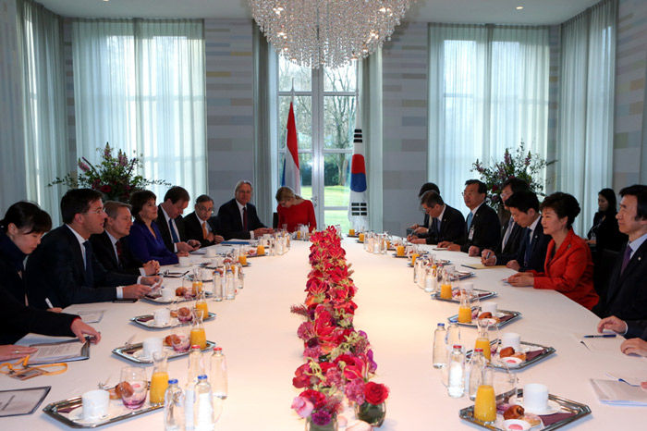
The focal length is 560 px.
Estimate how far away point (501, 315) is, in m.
2.702
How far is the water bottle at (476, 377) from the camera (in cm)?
177.6
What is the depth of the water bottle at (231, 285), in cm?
321.7
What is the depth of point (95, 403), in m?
1.647
